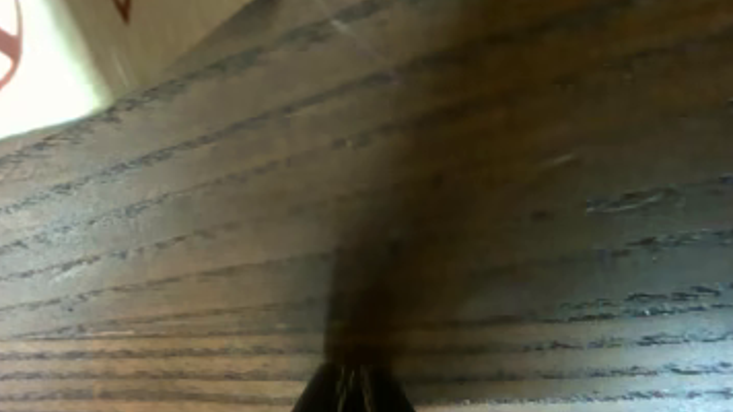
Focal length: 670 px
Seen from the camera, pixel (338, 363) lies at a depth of 9.8 cm.
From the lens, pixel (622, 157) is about 6.8 cm away.
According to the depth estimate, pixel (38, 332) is 11.6 cm from the camera.
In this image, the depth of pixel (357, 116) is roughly 7.4 cm.
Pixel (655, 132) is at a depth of 6.6 cm.
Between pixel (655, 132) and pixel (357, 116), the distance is 3.1 cm.
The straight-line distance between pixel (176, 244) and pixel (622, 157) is 5.9 cm.
